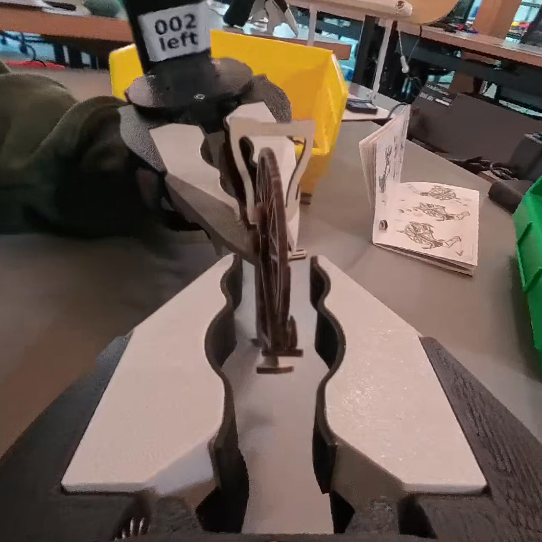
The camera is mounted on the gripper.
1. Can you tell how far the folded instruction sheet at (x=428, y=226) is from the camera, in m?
The depth is 0.378 m.
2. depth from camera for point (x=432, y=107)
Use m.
Depth: 0.732 m.
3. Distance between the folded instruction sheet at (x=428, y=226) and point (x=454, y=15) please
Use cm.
Looks like 327.0 cm.
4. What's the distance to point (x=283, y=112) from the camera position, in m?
It's about 0.215 m away.
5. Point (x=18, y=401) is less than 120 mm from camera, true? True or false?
False
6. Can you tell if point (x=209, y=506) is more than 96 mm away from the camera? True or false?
True
